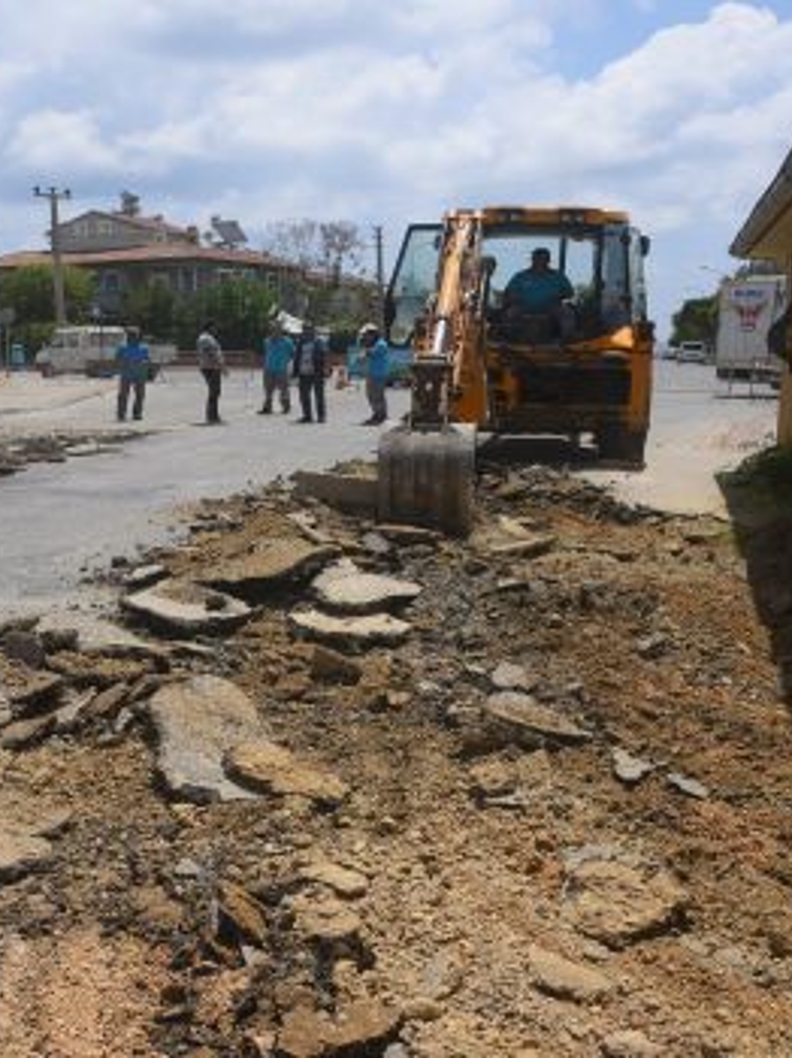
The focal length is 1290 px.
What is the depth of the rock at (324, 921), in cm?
340.6
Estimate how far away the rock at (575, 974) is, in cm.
321.7
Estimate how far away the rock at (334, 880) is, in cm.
365.2
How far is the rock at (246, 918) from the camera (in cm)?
343.3
